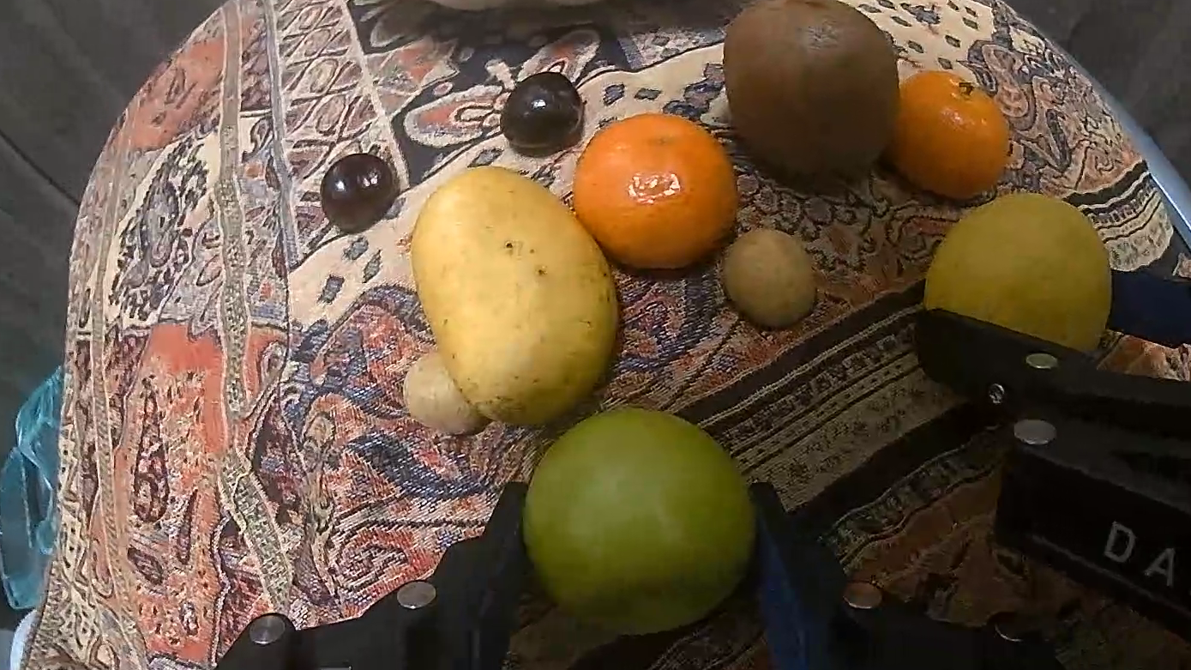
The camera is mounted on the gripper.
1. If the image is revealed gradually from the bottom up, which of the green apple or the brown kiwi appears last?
The brown kiwi
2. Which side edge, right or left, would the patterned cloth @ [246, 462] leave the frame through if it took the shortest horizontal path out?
Left
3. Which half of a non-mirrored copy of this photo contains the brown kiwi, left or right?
Right
